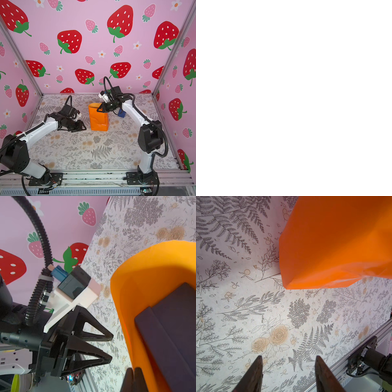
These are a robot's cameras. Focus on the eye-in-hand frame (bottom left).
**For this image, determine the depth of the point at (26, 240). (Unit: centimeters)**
62.2 cm

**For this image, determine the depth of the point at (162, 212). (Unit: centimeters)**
33.9 cm

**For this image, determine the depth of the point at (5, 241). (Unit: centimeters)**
60.4 cm

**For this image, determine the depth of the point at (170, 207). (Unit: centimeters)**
32.2 cm

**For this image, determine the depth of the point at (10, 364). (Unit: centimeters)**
45.7 cm

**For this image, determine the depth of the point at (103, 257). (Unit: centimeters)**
53.1 cm

